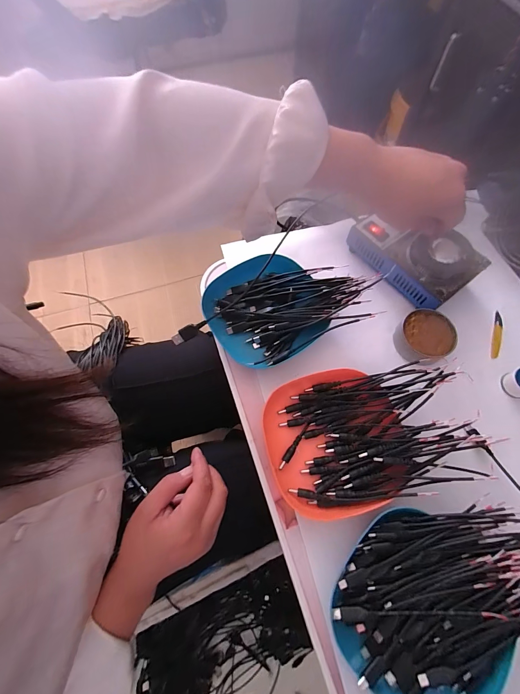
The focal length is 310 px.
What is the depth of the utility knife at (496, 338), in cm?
39.3
